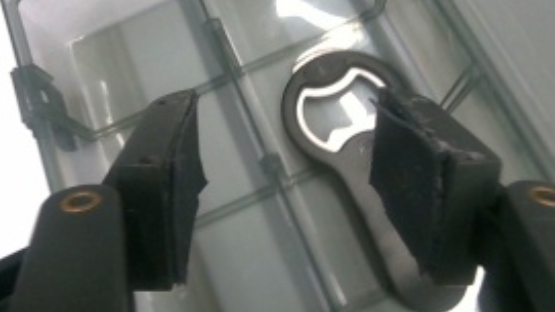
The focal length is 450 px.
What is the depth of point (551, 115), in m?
0.159
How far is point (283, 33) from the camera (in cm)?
18.2
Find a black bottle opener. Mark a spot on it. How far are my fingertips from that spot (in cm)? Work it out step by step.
Where the fingertips would meet: at (290, 161), depth: about 11.2 cm
Black bottle opener: at (326, 74), depth: about 17.0 cm
Forward = object depth - fingertip depth = 17.0 - 11.2 = 5.8 cm
Right of the fingertips: about 1.8 cm
Down from the fingertips: about -2.9 cm
Total distance = sqrt(forward^2 + right^2 + down^2) = sqrt(5.8^2 + 1.8^2 + (-2.9)^2) = 6.7 cm
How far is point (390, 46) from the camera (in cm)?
17.5
